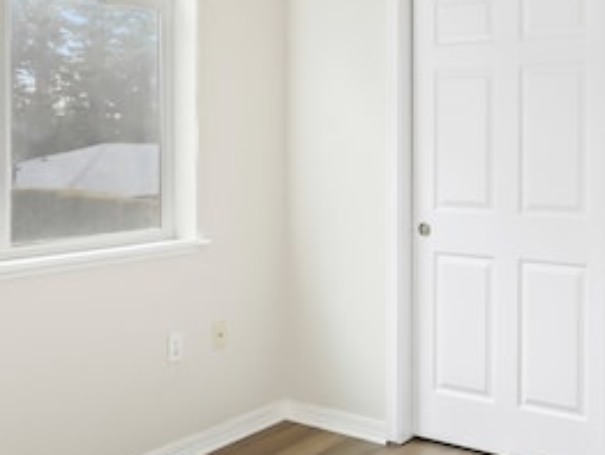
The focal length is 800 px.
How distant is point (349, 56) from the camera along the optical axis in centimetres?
362

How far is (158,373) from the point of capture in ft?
11.3

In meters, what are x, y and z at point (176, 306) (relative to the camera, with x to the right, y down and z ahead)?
(-0.50, 0.31, 3.49)

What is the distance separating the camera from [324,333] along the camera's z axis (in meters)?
3.85

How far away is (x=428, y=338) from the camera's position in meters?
3.60

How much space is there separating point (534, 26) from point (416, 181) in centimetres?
87

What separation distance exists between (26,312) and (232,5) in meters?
1.54

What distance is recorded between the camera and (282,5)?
3.82m

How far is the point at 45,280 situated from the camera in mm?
3022

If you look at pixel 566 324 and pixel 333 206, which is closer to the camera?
pixel 566 324

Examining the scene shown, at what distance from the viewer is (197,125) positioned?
349 cm

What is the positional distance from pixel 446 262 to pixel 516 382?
576 mm

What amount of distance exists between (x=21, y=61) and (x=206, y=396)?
62.1 inches

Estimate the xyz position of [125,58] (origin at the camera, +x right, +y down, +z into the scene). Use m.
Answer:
(-0.70, -0.69, 3.34)

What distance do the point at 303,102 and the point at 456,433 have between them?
164 cm

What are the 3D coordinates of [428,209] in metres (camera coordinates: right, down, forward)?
(0.56, -0.08, 3.53)

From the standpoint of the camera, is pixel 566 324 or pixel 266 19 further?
pixel 266 19

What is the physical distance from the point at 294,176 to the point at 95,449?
1.44m

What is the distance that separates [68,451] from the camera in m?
3.15

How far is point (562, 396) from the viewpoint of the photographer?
3.19 meters
